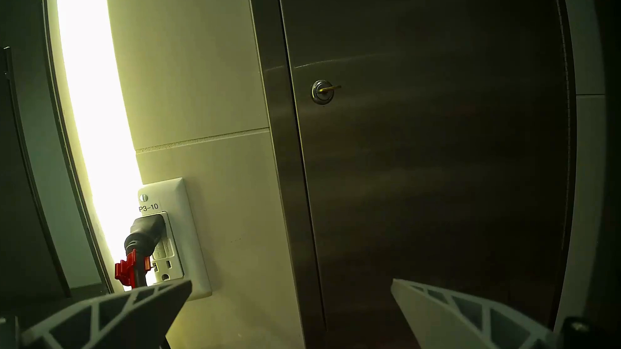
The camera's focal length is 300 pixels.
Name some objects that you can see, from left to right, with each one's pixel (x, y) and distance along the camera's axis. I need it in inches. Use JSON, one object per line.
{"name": "red plastic clip", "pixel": [124, 271], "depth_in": 8.0}
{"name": "white wall outlet", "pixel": [179, 254], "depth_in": 11.0}

